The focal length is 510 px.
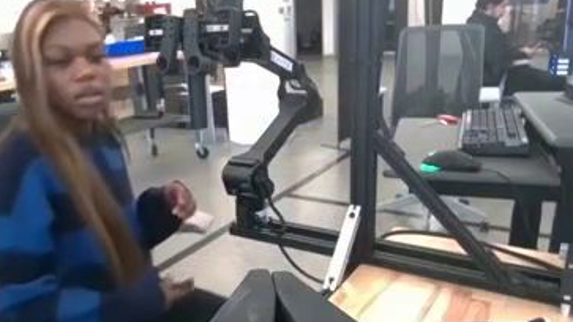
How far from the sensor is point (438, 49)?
10.246 feet

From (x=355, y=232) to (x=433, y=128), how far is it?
775mm

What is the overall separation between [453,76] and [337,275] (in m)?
2.533

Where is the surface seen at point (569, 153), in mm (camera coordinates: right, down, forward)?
(548, -11, 1082)

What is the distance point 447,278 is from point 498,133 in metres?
0.614

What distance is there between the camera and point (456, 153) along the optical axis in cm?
119.0

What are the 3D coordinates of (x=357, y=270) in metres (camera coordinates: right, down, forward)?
(0.118, 0.189, 0.889)

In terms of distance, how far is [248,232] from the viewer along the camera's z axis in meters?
1.045

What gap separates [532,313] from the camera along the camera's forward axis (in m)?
0.754

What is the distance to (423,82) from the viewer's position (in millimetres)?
3145

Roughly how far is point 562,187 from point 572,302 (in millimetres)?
412

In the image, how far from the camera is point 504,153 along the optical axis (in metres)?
1.257

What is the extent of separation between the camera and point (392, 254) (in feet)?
3.024

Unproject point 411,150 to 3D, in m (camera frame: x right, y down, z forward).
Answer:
(0.306, -0.023, 1.341)

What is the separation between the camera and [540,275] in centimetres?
82.1

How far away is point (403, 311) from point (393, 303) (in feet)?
0.085

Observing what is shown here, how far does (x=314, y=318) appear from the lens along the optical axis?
0.080 m
